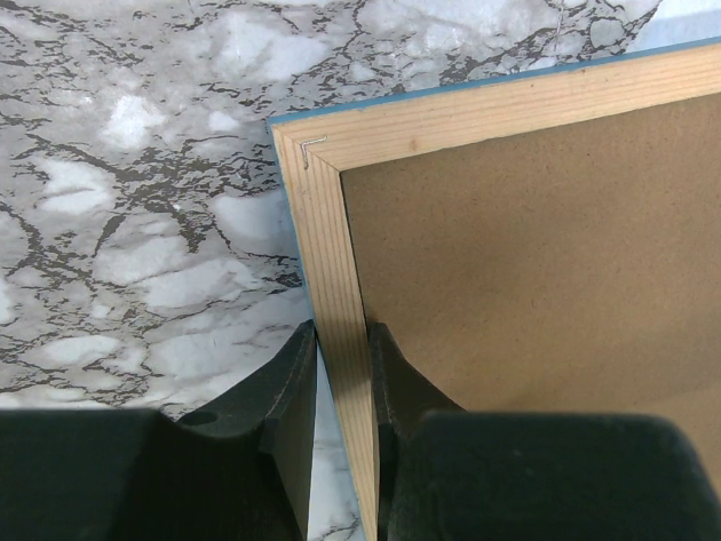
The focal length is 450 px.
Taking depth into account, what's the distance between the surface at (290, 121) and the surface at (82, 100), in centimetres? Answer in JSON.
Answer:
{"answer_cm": 5.3}
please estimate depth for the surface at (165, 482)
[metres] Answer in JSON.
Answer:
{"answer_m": 0.033}
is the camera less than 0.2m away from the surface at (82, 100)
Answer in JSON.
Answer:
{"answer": true}
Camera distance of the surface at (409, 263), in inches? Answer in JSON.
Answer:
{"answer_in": 5.6}
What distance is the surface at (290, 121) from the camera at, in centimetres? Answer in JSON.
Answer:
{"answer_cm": 11.9}
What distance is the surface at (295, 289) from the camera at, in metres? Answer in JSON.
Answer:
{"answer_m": 0.149}
